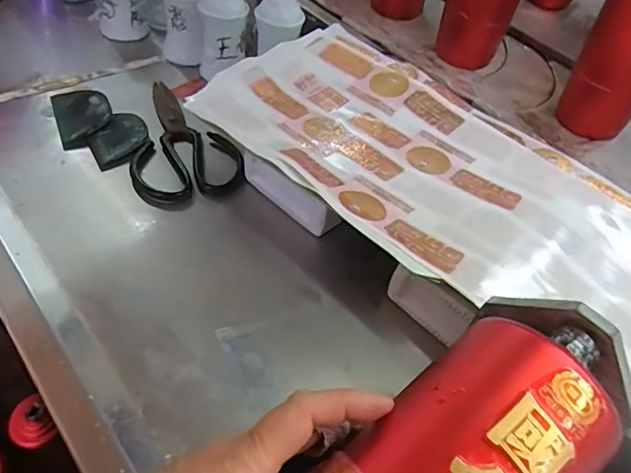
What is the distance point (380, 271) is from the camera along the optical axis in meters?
0.441

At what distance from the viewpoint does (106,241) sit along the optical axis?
420 millimetres

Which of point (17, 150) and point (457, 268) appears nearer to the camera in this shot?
point (457, 268)

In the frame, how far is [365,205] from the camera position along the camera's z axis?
39.4 centimetres

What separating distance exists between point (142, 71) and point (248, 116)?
210mm

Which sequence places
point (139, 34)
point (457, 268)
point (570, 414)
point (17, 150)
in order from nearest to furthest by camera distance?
point (570, 414) < point (457, 268) < point (17, 150) < point (139, 34)

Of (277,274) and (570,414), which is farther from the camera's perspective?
(277,274)

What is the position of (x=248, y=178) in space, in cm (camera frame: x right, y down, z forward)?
(-6.4, -5.6, 47.5)

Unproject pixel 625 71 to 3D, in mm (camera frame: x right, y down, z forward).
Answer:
(305, -163, 485)

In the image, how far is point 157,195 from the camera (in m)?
0.448

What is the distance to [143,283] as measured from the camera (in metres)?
0.398

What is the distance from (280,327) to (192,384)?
78 millimetres

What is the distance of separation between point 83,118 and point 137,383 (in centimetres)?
29.6

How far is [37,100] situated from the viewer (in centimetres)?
51.2

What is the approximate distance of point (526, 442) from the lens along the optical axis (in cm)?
20.1

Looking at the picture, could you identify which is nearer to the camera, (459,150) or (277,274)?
(277,274)

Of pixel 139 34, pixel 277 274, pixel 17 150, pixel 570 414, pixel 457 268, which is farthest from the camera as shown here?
pixel 139 34

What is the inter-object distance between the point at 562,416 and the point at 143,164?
1.353 feet

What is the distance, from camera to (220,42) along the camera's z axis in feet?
1.812

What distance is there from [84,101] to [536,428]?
1.669 ft

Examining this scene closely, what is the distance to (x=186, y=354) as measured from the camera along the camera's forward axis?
34.4cm

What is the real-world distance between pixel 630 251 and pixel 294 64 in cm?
35.7

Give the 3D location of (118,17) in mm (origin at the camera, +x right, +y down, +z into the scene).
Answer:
(-241, -269, 602)
